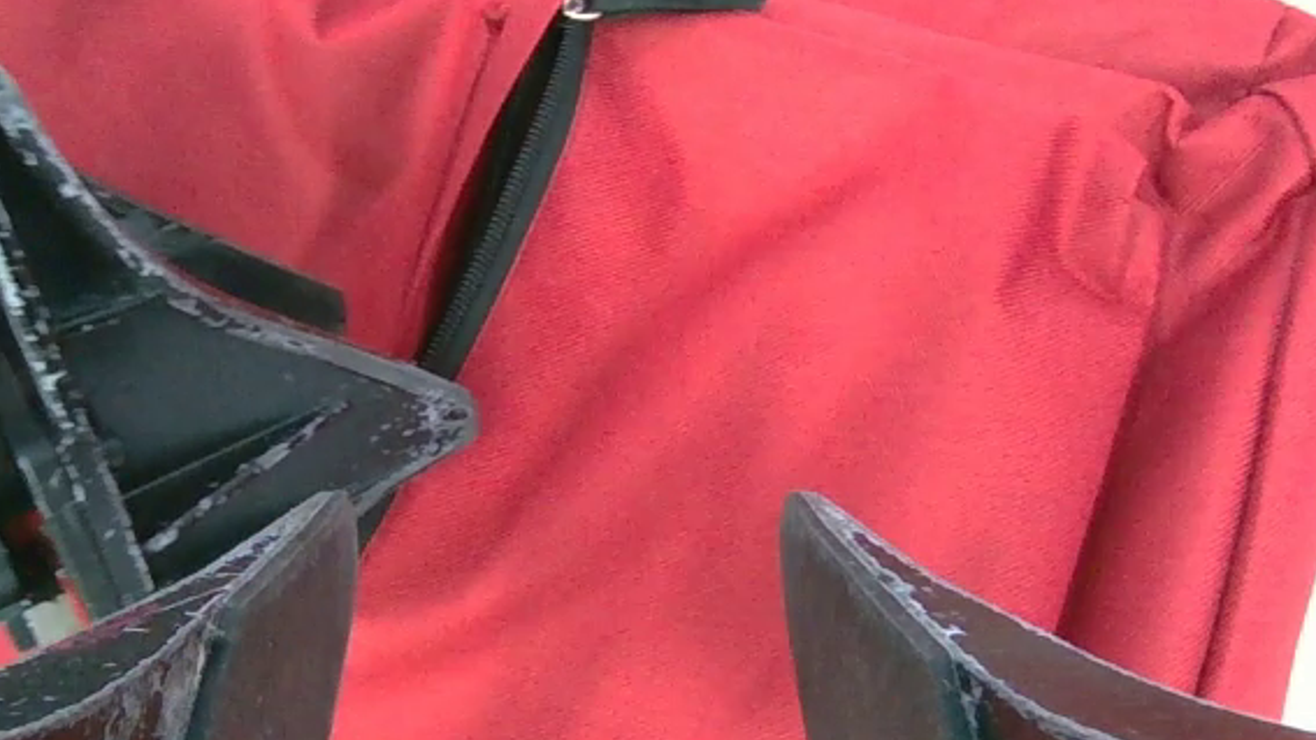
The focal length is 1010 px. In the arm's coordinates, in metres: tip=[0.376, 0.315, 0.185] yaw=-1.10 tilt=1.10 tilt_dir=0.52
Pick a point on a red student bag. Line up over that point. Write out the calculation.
Red student bag: pixel (857, 198)
Where the gripper would land: (607, 538)
Error right in the image ≈ 0.058 m
Error up in the image ≈ 0.075 m
Image right, in the arm's axes = (cos(yaw), sin(yaw)) = (cos(-1.10), sin(-1.10)) = (0.454, -0.891)
Image up, in the arm's axes = (-sin(yaw), cos(yaw)) = (0.891, 0.454)
Move = error right × image right + error up × image up = 0.058 × (0.454, -0.891) + 0.075 × (0.891, 0.454) = (0.093, -0.018) m
Target = tip + move = (0.376, 0.315) + (0.093, -0.018) = (0.469, 0.297) m
Distance to move = √(0.093² + (-0.018)²) = 0.095 m
Lined up to begin with (within 0.02 m)? 0.095 ≥ 0.02, so no
